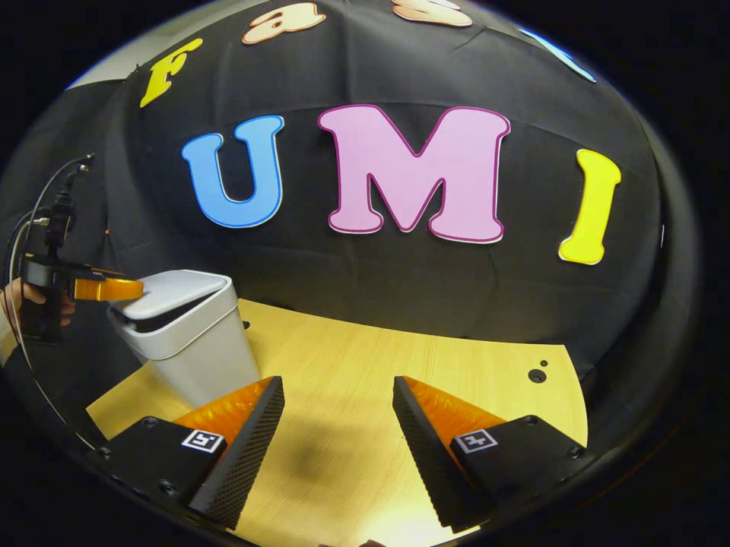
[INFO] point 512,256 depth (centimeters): 43
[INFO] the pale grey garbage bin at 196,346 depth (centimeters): 28
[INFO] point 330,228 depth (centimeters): 51
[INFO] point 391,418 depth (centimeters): 39
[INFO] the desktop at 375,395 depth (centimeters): 45
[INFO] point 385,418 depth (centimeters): 39
